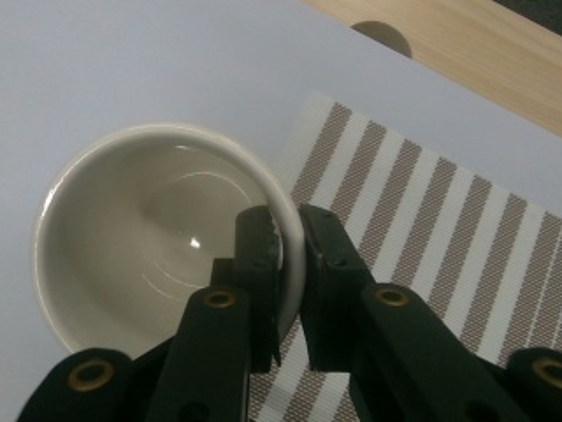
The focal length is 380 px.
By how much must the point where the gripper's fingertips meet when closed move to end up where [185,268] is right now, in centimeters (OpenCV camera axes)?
(-3.9, 1.7, 4.2)

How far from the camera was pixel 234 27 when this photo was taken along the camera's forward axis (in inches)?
8.82

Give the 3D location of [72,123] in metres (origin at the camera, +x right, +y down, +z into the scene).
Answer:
(-0.113, -0.047, 0.198)

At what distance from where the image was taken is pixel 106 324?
11.7 centimetres

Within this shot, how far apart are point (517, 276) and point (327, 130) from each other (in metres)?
0.13

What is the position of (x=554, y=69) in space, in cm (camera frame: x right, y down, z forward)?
(18.5, -9.6, 27.5)

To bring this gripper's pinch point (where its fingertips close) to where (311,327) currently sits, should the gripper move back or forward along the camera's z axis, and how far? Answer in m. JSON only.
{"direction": "back", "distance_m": 0.030}

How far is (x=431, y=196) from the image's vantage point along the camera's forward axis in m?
0.22

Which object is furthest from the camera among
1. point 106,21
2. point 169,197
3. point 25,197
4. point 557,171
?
point 557,171

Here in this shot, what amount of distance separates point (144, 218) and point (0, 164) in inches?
4.28

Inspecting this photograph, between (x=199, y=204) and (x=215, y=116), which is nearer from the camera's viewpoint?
(x=199, y=204)

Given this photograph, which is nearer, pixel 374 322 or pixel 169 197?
pixel 374 322

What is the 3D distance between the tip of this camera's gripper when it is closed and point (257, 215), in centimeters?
1.4

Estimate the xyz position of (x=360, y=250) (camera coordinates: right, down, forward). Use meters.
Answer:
(0.042, 0.021, 0.208)

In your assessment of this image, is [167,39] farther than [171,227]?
Yes

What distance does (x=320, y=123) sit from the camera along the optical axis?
219 millimetres

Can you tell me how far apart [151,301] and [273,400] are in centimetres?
8.7

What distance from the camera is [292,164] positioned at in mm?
212

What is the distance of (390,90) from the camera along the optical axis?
0.757 ft

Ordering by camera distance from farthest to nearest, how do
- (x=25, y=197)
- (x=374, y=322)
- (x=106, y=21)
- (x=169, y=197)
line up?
1. (x=106, y=21)
2. (x=25, y=197)
3. (x=169, y=197)
4. (x=374, y=322)

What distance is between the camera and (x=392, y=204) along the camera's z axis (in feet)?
0.71

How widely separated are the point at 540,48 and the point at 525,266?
0.16 m

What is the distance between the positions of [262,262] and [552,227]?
8.54 inches

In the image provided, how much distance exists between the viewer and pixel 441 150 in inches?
8.95

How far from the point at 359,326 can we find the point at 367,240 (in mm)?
141

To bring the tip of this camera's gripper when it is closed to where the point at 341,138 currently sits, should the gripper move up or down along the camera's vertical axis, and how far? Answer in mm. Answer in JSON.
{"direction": "up", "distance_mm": 48}

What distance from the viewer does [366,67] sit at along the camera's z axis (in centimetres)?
23.1
